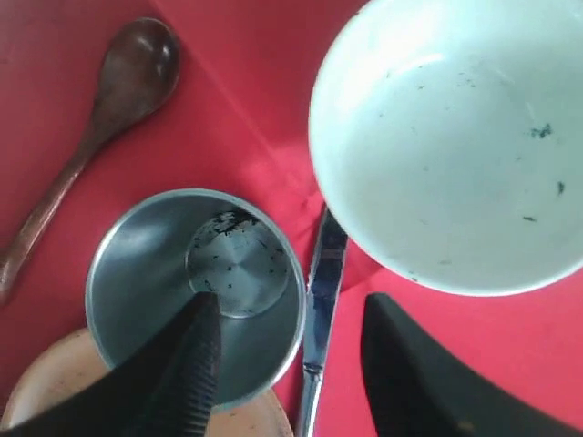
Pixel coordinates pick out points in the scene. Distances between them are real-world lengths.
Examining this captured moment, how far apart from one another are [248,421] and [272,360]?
0.264 feet

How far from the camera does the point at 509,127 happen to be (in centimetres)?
21.7

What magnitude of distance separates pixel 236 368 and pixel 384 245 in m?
0.076

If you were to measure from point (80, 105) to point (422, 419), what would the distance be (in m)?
0.232

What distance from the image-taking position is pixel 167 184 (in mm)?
236

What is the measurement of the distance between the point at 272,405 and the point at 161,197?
0.122m

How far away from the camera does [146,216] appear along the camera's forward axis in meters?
0.168

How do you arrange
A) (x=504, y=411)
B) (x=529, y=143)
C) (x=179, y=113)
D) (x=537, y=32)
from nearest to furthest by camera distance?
(x=504, y=411), (x=537, y=32), (x=529, y=143), (x=179, y=113)

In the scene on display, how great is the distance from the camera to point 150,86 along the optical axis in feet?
0.758

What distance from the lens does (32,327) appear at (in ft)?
0.797

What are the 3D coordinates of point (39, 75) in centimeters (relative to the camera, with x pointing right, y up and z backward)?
(-13.5, 6.8, -24.5)

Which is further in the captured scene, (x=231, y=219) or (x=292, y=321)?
(x=231, y=219)

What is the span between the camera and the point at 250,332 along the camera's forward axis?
0.687 feet

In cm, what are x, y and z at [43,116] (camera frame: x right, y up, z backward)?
(-13.3, 4.5, -24.5)

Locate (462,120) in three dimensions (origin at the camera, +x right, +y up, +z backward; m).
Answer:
(0.084, 0.039, -0.220)

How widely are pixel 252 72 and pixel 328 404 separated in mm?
174

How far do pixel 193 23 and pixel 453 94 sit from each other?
0.448 ft

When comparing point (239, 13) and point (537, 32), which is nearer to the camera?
point (537, 32)

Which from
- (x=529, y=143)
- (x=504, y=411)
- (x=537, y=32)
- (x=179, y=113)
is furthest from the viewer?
(x=179, y=113)

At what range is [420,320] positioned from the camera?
22.5cm

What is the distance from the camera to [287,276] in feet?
0.762

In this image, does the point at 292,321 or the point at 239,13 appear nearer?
the point at 292,321

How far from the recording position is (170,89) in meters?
0.231
